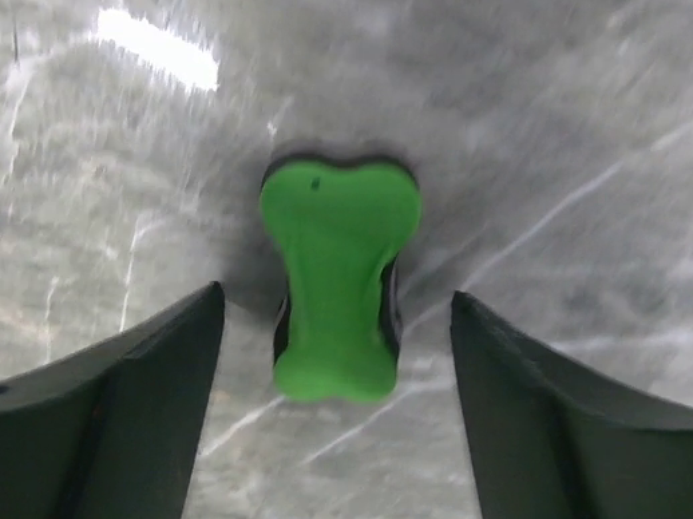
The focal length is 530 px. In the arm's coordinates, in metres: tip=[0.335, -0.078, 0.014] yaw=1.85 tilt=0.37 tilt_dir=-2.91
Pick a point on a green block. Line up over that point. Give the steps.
Green block: at (333, 264)
Where the gripper would land: (335, 301)
Error right in the picture ≈ 0.000 m
Error up in the picture ≈ 0.023 m
Picture right, in the arm's axes = (cos(yaw), sin(yaw)) = (cos(1.85), sin(1.85)) = (-0.276, 0.961)
Picture up, in the arm's axes = (-sin(yaw), cos(yaw)) = (-0.961, -0.276)
Move = error right · picture right + error up · picture up = 0.000 · (-0.276, 0.961) + 0.023 · (-0.961, -0.276) = (-0.022, -0.006) m
New position = tip + move = (0.335, -0.078) + (-0.022, -0.006) = (0.313, -0.084) m
Length of the move = √((-0.022)² + (-0.006)²) = 0.023 m
Lined up before the move (within 0.02 m)? 0.023 ≥ 0.02, so no
